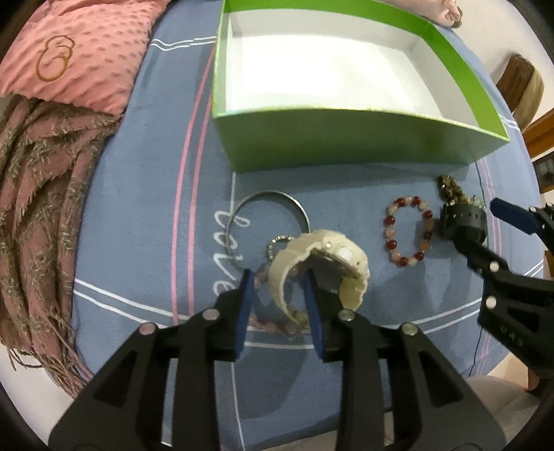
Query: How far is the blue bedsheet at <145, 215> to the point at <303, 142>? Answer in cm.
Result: 13 centimeters
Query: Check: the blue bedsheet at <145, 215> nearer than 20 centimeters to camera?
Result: yep
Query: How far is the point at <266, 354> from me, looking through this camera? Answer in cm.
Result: 13 centimeters
